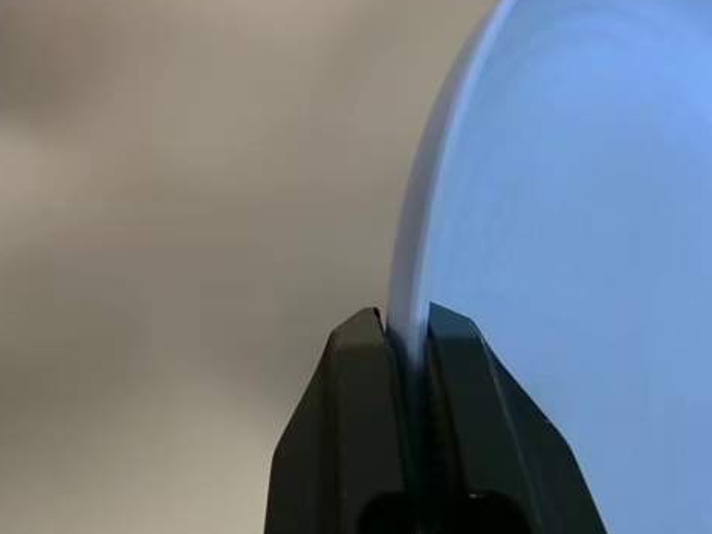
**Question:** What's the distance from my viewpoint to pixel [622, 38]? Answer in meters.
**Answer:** Looks like 0.149 m.

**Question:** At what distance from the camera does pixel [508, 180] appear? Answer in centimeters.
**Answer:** It's 12.7 cm away.

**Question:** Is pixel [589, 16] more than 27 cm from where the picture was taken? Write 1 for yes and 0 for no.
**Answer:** 0

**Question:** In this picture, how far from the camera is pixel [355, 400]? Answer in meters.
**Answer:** Its depth is about 0.071 m.

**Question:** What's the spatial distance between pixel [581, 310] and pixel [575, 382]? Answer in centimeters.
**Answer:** 1.7 cm or so.

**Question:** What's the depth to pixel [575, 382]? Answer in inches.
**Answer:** 5.5 in from the camera.

